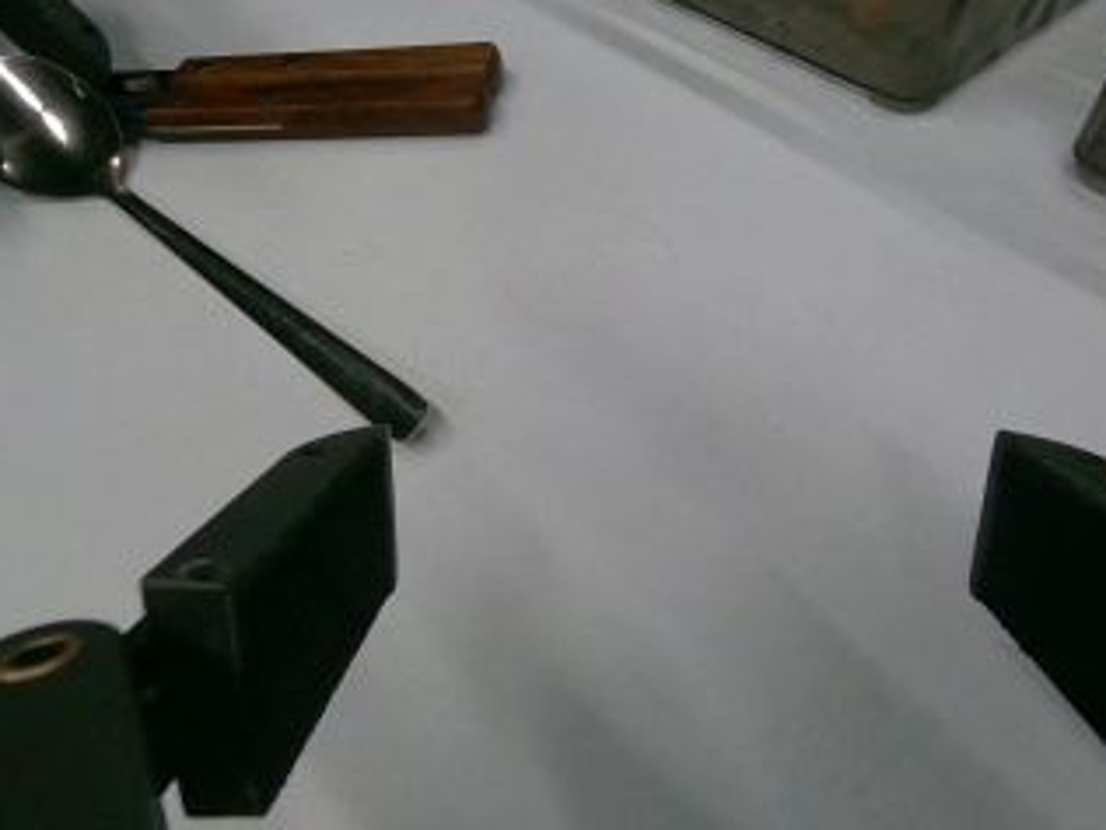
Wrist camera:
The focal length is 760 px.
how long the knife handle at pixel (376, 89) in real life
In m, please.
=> ~0.099 metres
